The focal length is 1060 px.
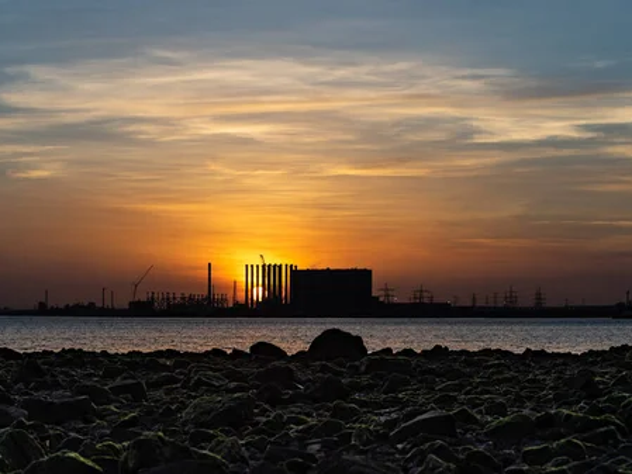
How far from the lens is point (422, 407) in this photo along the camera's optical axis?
16.0 m

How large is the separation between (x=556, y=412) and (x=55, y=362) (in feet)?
57.8

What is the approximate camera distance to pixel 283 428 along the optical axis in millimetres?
13853

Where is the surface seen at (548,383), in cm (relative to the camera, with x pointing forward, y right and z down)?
(2002, 437, 276)

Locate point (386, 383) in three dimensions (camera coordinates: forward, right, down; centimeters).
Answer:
(1955, 130, 270)

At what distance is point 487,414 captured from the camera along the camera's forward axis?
1520cm

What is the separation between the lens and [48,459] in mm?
10405

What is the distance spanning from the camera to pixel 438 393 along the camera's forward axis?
706 inches

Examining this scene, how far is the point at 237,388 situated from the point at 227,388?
222mm

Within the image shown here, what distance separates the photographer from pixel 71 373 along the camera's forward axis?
77.1 ft

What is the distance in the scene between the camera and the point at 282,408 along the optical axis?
54.2 ft

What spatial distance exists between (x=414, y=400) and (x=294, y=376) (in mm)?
3984

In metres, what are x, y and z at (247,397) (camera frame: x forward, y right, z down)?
(15.14, -0.99, 2.30)

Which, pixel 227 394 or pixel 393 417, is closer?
pixel 393 417

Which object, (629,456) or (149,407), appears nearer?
(629,456)

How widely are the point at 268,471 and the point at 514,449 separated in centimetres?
328

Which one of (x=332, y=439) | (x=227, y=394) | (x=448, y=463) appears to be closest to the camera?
(x=448, y=463)

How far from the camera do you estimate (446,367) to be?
79.5 feet

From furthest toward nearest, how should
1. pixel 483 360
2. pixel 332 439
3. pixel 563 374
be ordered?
pixel 483 360, pixel 563 374, pixel 332 439

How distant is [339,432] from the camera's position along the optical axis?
13.1m

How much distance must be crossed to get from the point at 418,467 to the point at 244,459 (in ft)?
6.33

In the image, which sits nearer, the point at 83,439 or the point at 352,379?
the point at 83,439

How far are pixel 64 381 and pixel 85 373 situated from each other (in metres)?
2.95
